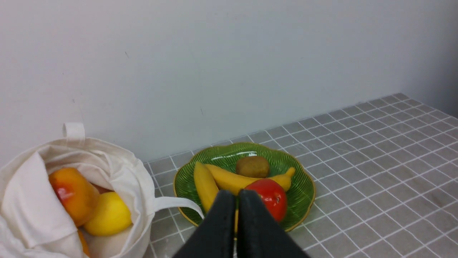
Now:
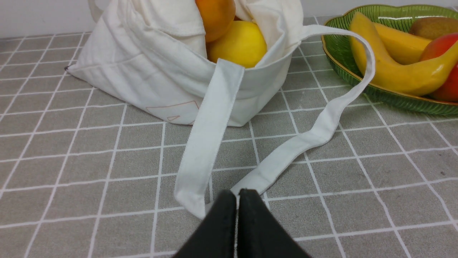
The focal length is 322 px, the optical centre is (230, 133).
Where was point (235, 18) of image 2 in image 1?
[102, 190]
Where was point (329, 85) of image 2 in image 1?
[186, 227]
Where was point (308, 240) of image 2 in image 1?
out of view
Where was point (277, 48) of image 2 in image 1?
[136, 228]
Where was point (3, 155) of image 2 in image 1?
out of view
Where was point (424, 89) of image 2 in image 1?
hidden
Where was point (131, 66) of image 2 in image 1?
out of view
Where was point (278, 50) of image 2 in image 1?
[137, 227]
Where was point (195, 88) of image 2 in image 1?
out of view
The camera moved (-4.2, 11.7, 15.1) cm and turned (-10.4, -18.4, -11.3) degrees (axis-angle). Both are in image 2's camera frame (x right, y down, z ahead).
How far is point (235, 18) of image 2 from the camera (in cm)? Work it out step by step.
Same point in image 1: (102, 190)
Lens distortion: small
Without the rotation = (102, 190) rotated by (10.4, 18.4, 11.3) degrees = (210, 115)
Shift in y = 115 - 18 = 97 px
Pixels from centre = 115 - 133 = -18 px
Depth = (focal length × move down - pixels from centre × move ahead) / shift = (322 × 11.7 - (-18) × 15.1) / 97 = (3767.4 - (-271.8)) / 97 = 4039.2 / 97 = 41.6 cm
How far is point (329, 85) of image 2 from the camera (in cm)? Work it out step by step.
Same point in image 1: (186, 227)
Lens distortion: small
Without the rotation = (186, 227) rotated by (10.4, 18.4, 11.3) degrees = (278, 166)
Shift in y = 166 - 85 = 81 px
Pixels from centre = 166 - 133 = 33 px
Depth = (focal length × move down - pixels from centre × move ahead) / shift = (322 × 11.7 - 33 × 15.1) / 81 = (3767.4 - 498.3) / 81 = 3269.1 / 81 = 40.4 cm
